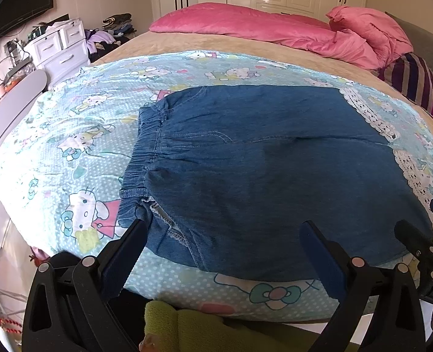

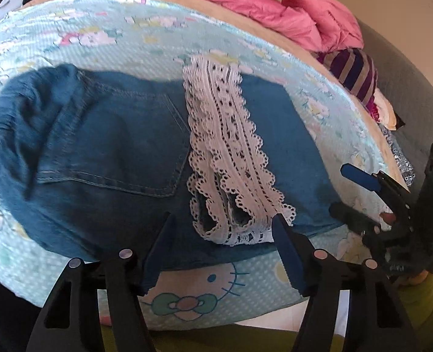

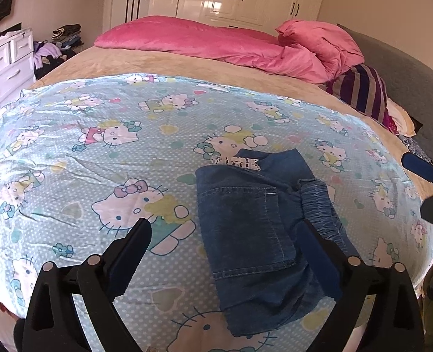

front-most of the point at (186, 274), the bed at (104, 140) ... The point at (186, 274).
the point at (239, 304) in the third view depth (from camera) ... 12.9 cm.
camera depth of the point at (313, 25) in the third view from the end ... 81.3 cm.
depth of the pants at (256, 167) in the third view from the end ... 21.2 cm.
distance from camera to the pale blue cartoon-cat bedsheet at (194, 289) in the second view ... 12.1 cm.
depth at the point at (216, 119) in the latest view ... 36.9 cm.
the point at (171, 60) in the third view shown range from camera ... 65.7 cm.
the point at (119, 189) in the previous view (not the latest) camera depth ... 11.1 cm.
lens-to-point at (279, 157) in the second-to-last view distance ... 18.5 cm.
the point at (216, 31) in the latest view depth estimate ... 85.9 cm.
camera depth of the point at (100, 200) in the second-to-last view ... 10.0 cm.
